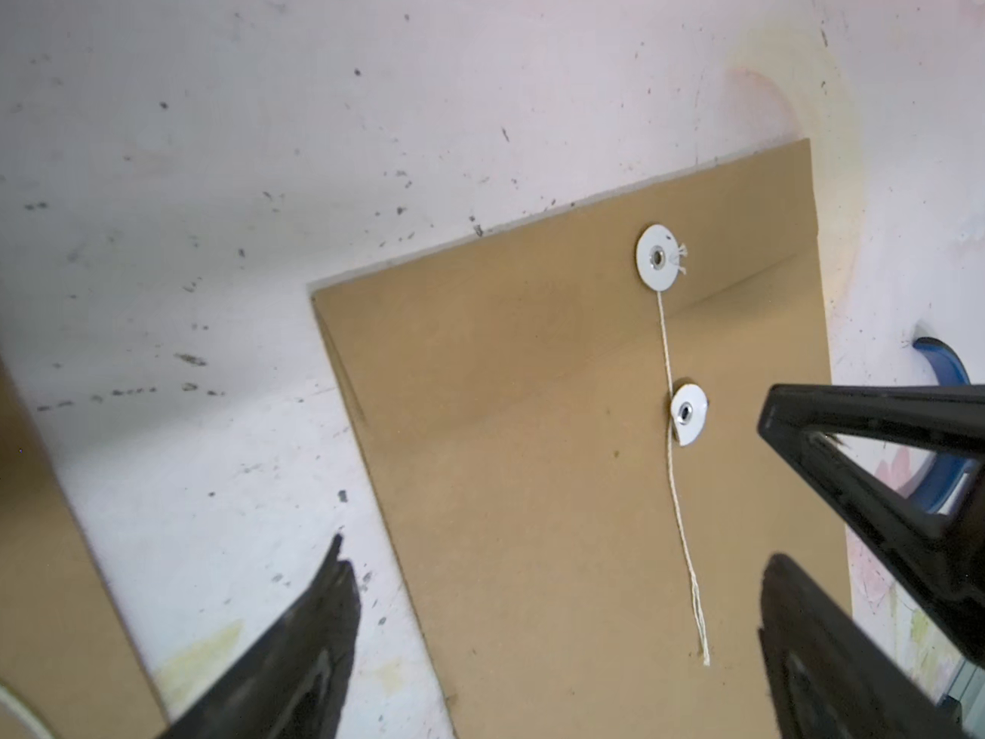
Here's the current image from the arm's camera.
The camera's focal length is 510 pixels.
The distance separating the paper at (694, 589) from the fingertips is 6.2 in.
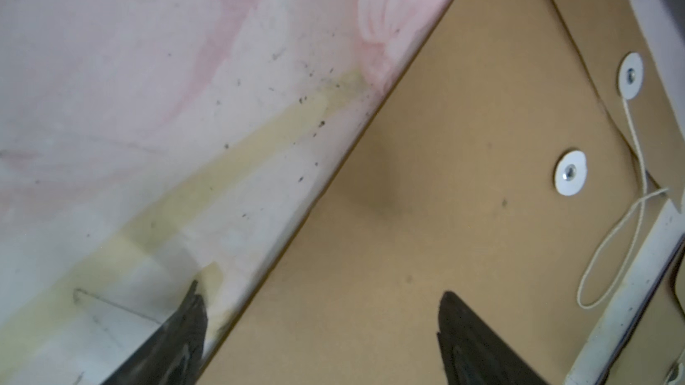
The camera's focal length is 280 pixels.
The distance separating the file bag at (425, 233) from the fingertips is 2.3 in.
